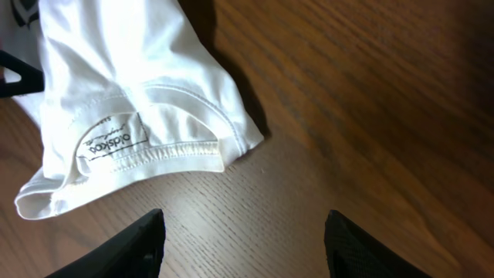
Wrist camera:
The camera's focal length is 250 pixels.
In the end effector frame, the vertical misalignment between the approach axis and the cloth @ (141, 116) is 0.3 in up.
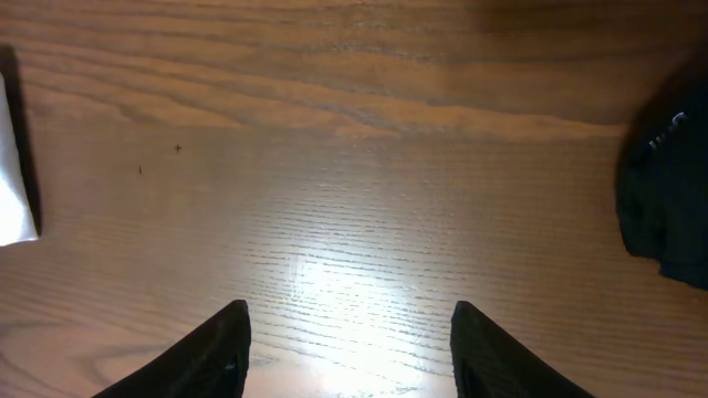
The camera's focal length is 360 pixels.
In the end effector frame, the vertical misalignment between the approach axis and the black garment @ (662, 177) is 0.3 in up.
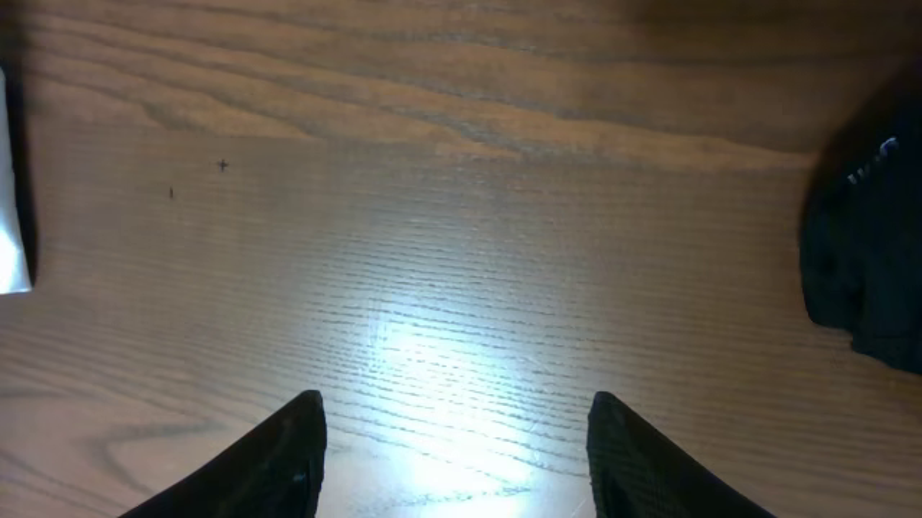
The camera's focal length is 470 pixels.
In the end effector frame, the vertical misalignment between the approach axis and the black garment @ (862, 216) is 0.5 in up.
